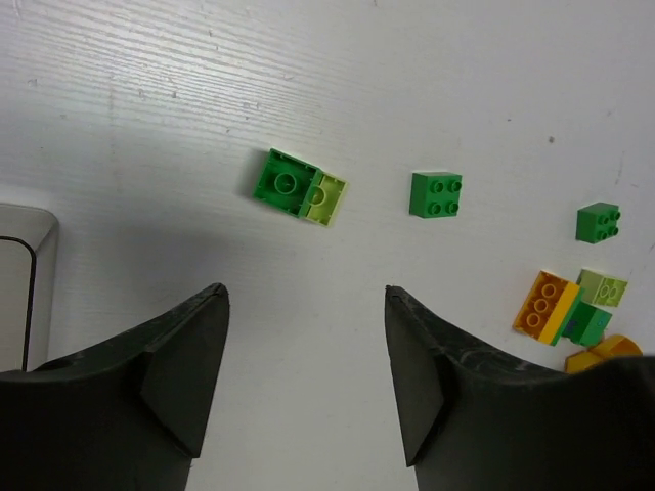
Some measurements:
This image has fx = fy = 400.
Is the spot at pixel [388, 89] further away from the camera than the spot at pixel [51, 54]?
Yes
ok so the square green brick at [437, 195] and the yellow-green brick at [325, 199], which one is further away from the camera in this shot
The square green brick
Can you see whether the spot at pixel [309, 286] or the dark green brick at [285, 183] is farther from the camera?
The spot at pixel [309, 286]
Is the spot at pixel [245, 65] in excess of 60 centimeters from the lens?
No
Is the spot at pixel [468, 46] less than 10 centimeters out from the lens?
No
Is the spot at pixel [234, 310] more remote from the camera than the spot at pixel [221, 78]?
Yes
